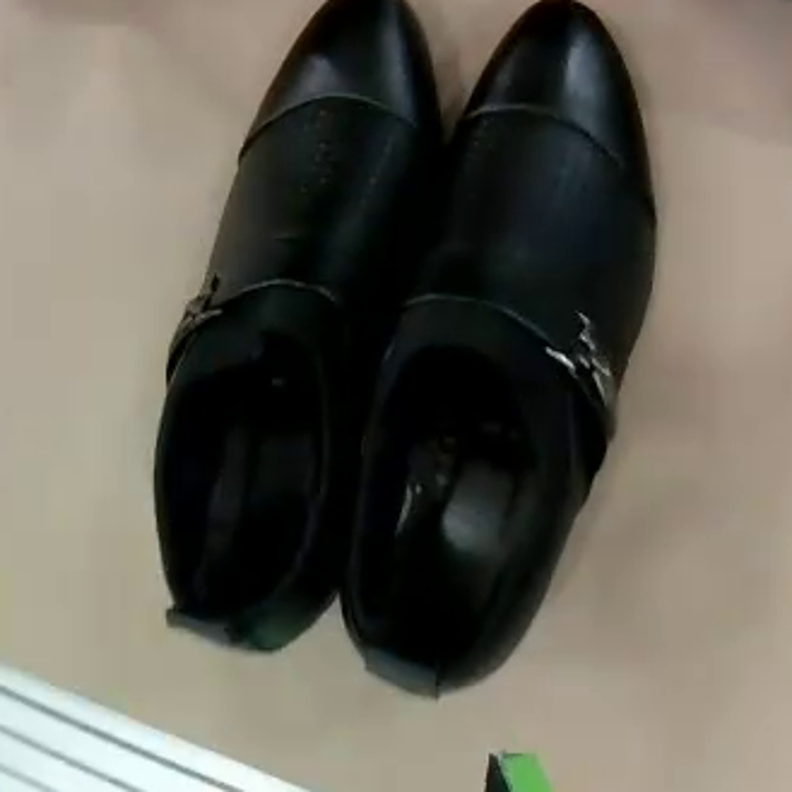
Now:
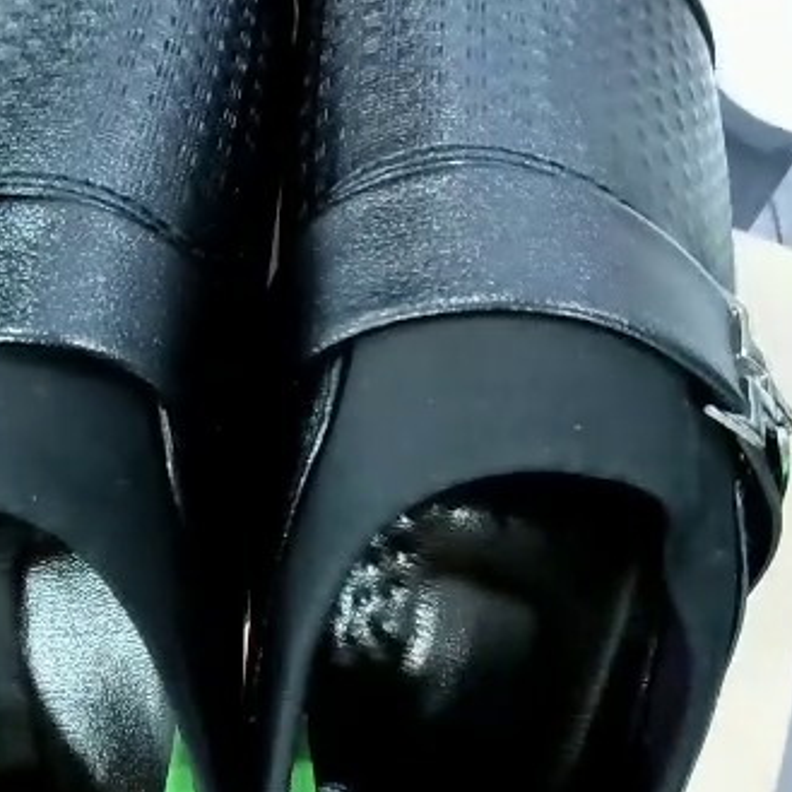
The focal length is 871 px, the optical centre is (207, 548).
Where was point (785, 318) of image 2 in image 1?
out of view
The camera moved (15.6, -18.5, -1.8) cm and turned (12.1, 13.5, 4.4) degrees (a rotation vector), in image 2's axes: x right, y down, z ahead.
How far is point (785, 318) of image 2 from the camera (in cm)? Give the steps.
Same point in image 1: out of view, so can't triangulate
Depth by eye ≈ 33.9 cm
